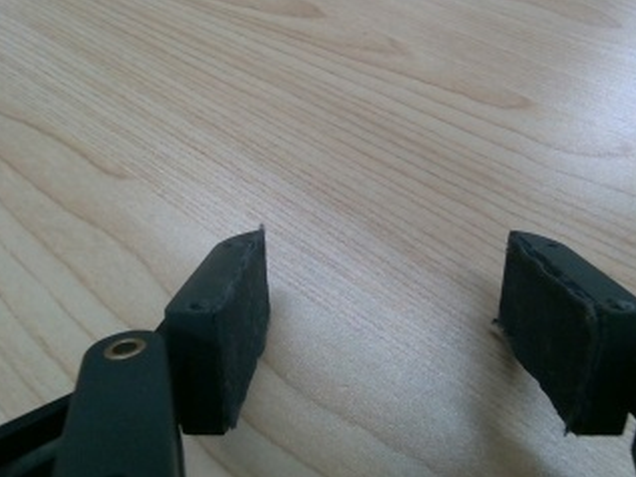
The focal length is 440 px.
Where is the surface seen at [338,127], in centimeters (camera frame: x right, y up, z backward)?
(0.7, 3.5, -13.7)

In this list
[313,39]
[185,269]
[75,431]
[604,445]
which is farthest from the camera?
[313,39]

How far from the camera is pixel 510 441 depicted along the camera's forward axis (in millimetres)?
91

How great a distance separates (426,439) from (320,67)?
0.121 meters

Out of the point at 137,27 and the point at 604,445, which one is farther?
the point at 137,27

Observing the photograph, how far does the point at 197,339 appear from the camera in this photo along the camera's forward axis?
0.213 feet

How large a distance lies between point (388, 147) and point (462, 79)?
0.040m

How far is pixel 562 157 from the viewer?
0.414 ft

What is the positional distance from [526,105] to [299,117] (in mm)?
74

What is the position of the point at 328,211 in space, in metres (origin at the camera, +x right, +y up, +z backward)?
(0.003, 0.008, -0.123)

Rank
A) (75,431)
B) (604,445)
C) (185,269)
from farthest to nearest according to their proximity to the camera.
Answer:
(185,269), (604,445), (75,431)

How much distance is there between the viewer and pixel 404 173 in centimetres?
12.7

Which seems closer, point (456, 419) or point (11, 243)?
point (456, 419)

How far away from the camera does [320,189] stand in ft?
0.415

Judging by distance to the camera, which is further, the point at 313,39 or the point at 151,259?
the point at 313,39

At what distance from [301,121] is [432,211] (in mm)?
51

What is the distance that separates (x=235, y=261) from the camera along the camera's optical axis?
0.079m

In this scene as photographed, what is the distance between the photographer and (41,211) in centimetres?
12.9

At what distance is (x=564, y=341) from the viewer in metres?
0.069

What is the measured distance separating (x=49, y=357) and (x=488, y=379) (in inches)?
4.08

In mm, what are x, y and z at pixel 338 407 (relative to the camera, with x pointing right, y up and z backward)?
(5, -38, -98)

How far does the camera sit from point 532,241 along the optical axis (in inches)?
3.23

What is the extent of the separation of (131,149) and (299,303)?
0.243 ft
